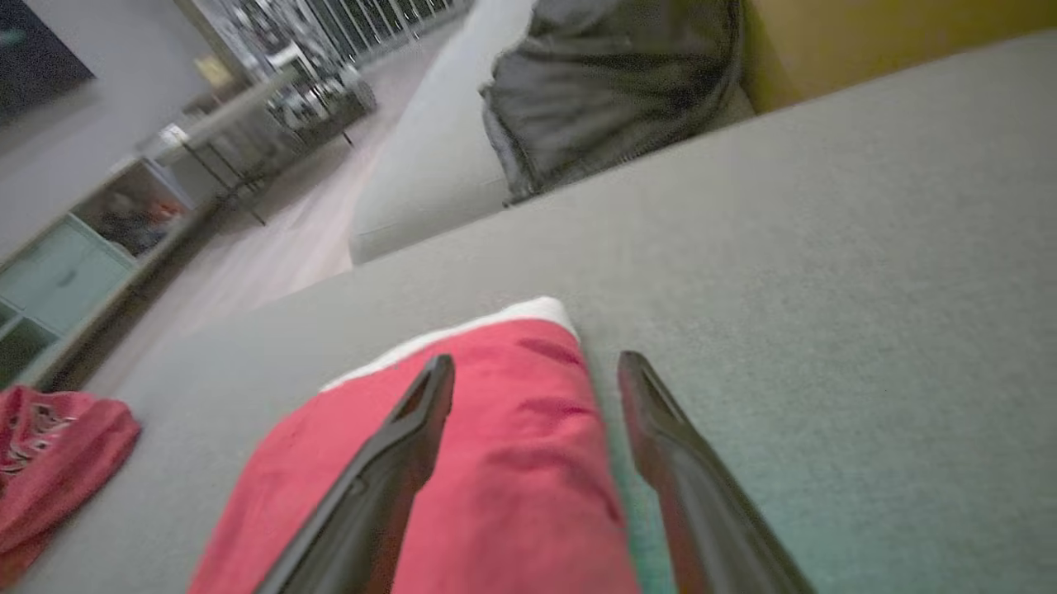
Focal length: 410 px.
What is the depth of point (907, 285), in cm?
16.3
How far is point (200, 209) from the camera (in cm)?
215.5
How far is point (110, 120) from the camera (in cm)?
209.4
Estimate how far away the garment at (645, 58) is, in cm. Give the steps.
Actual size: about 29.1 cm
Opposite edges: (484, 116), (741, 25)
Size in pixels = sqrt((741 - 484)^2 + (116 - 25)^2) = 273 px
Distance from the camera = focal length * actual size / size in pixels = 410 * 29.1 / 273 = 43.7 cm
